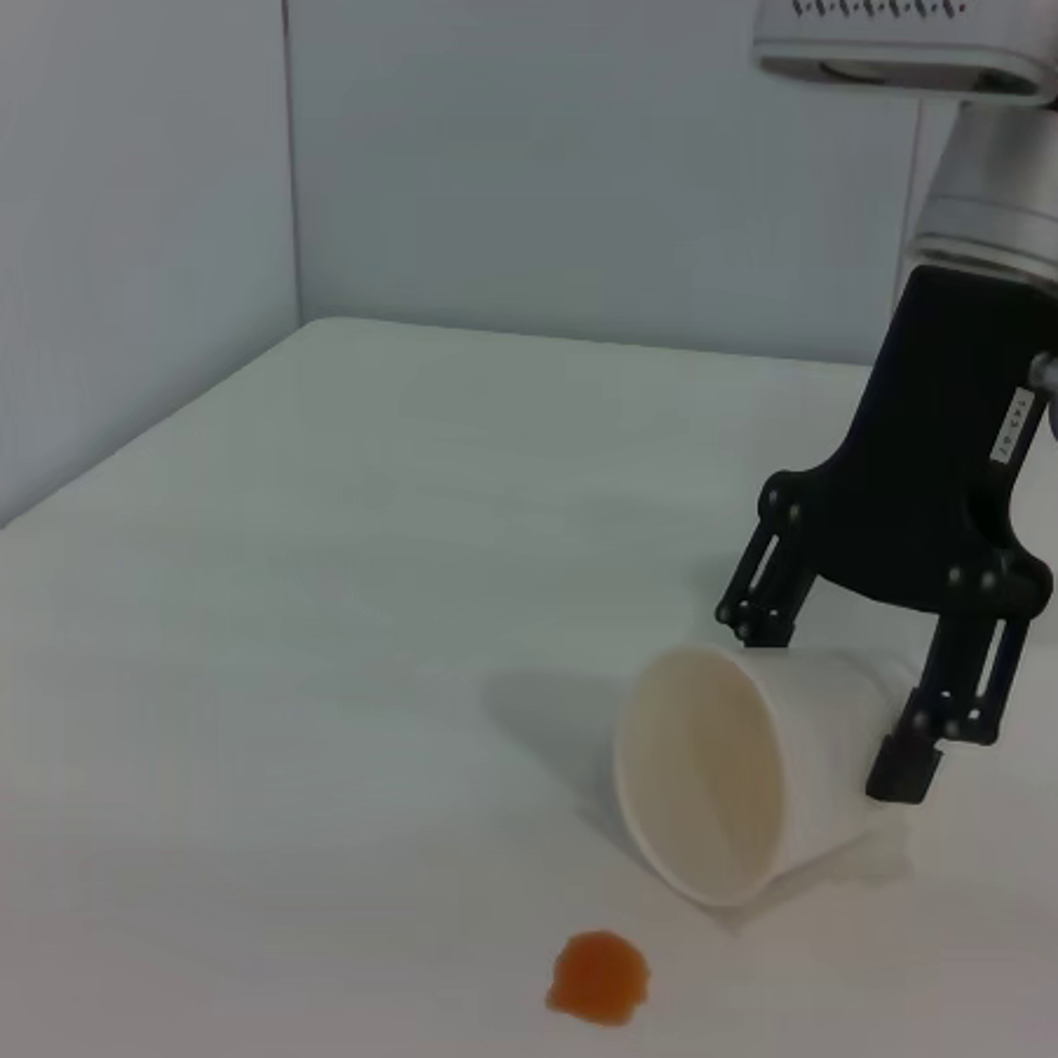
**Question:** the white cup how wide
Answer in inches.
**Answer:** 2.8

